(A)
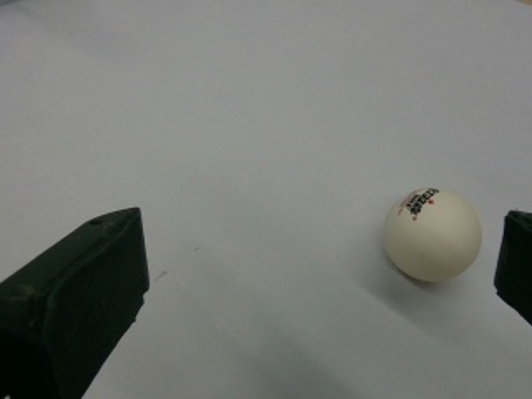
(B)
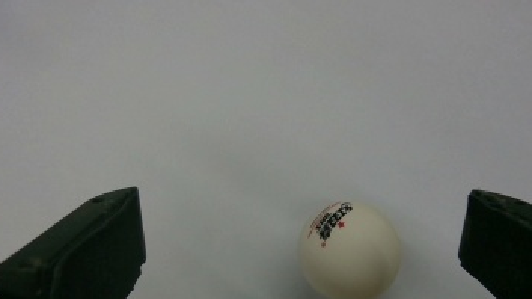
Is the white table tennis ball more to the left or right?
Right.
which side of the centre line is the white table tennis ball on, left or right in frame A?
Right.
